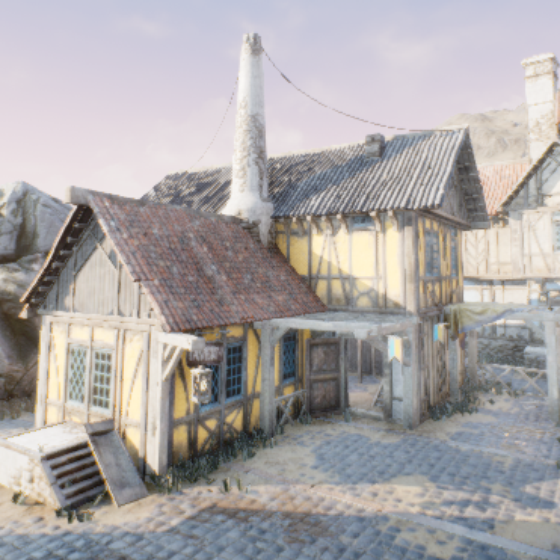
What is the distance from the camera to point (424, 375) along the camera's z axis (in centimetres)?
1413

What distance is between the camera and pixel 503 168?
80.9 ft

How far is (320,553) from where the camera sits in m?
7.60

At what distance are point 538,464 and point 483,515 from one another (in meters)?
3.13

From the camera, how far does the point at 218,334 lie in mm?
10385

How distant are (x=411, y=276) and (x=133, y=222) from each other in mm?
7526

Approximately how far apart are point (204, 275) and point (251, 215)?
393 centimetres

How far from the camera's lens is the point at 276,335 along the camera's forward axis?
12.4 metres

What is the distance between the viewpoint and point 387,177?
1468 centimetres

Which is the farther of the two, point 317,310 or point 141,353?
point 317,310

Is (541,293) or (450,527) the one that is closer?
(450,527)

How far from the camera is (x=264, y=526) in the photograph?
27.4 ft

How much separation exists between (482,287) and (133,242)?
1923cm

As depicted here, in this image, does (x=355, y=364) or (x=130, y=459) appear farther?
(x=355, y=364)

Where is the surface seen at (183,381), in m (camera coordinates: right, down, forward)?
(-2.02, 2.04, 10.39)

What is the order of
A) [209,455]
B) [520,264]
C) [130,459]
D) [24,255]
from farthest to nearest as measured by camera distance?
[520,264] → [24,255] → [209,455] → [130,459]

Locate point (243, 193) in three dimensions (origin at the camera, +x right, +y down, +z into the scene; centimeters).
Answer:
(-117, -282, 1529)

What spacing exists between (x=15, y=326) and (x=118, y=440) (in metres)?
7.73

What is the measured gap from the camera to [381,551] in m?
7.65

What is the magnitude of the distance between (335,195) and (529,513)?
30.6ft

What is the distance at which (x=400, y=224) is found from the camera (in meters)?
13.6

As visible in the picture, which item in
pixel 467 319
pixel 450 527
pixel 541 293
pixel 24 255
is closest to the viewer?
pixel 450 527

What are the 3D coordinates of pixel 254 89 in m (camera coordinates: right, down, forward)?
(-0.86, -6.34, 15.36)
